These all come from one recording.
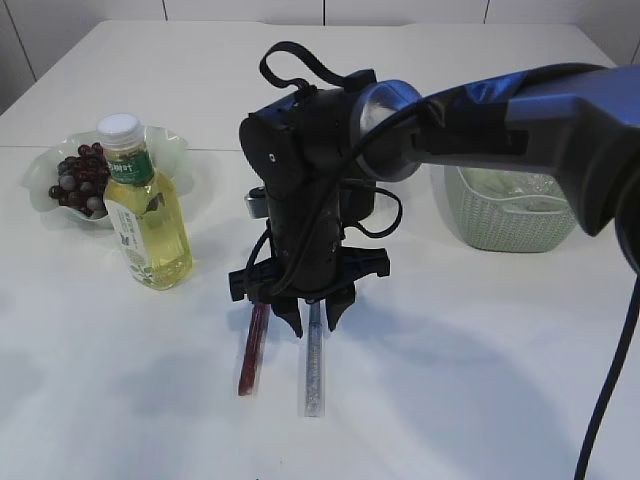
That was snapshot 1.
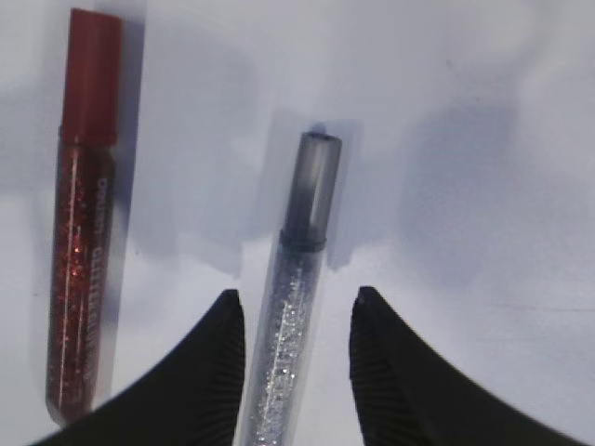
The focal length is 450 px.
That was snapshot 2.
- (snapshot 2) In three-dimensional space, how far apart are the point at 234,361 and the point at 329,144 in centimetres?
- Roughly 6.1 cm.
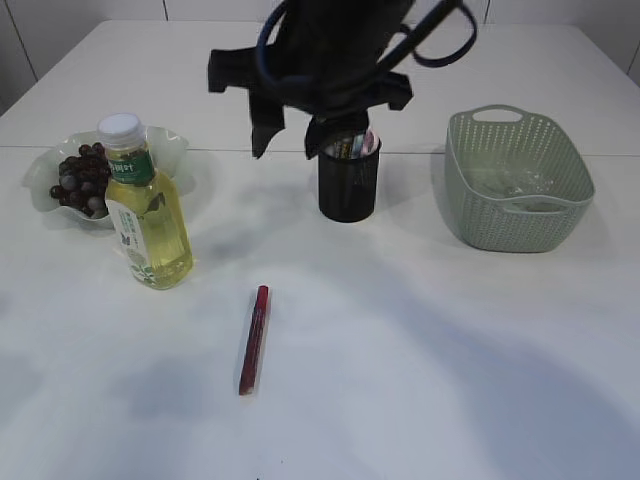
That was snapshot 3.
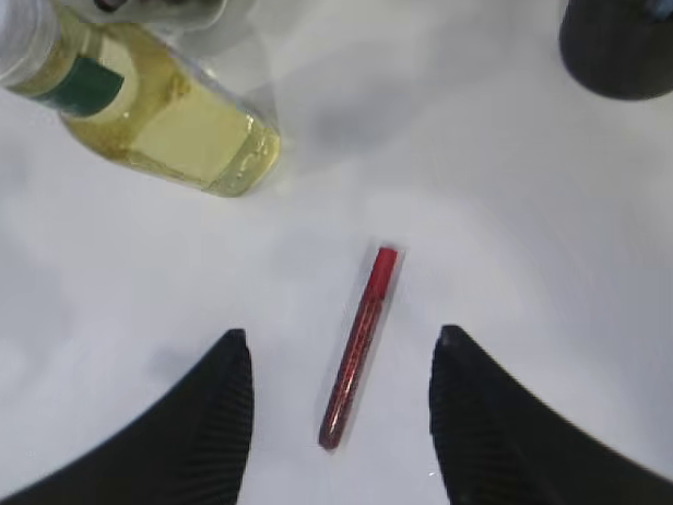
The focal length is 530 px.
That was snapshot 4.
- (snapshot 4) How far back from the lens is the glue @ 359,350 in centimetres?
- Roughly 33.2 cm.
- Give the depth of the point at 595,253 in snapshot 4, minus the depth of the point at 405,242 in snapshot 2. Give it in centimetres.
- 16.3 cm.
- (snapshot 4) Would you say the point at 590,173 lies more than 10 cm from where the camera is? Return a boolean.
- True
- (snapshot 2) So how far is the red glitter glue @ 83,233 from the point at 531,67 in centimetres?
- Roughly 13.3 cm.
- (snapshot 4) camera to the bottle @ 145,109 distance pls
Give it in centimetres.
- Roughly 24.6 cm.
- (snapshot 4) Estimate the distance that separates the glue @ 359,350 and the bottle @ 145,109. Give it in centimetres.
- Roughly 18.3 cm.
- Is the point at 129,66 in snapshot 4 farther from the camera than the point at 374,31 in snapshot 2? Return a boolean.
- True
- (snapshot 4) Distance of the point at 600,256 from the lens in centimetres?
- Roughly 30.6 cm.
